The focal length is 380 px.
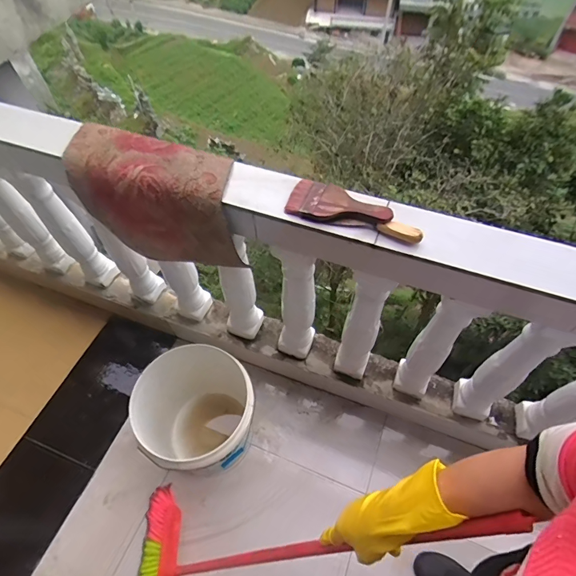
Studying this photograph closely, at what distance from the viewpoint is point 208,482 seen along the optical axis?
3.875 ft

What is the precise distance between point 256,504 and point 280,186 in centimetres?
97.9

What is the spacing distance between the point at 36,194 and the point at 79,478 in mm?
891

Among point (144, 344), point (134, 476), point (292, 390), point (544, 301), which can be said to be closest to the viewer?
point (544, 301)

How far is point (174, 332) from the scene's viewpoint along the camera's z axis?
142.9cm

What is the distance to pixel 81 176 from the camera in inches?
31.43

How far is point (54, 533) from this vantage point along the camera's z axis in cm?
113.5

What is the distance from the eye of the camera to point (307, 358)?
1262 millimetres

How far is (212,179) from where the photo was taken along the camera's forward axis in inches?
29.48

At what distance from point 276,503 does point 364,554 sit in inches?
30.92

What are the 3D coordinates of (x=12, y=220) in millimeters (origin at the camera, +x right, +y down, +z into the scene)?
(-903, -222, 1235)

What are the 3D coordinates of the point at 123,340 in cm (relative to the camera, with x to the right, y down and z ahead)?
(-70.3, 22.4, 161.0)

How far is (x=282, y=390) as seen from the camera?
1.43 meters

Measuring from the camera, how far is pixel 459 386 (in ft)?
3.82

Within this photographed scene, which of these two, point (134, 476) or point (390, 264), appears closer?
point (390, 264)

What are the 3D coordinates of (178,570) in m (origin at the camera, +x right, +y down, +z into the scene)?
(-0.280, 0.718, 0.957)

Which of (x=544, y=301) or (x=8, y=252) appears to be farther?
(x=8, y=252)

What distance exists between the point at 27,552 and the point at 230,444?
0.73m

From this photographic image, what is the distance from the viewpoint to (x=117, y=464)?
1.21 m

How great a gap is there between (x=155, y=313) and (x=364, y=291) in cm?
83.5

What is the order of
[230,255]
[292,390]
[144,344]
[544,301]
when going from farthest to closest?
[144,344], [292,390], [230,255], [544,301]

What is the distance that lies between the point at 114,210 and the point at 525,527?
87.2cm
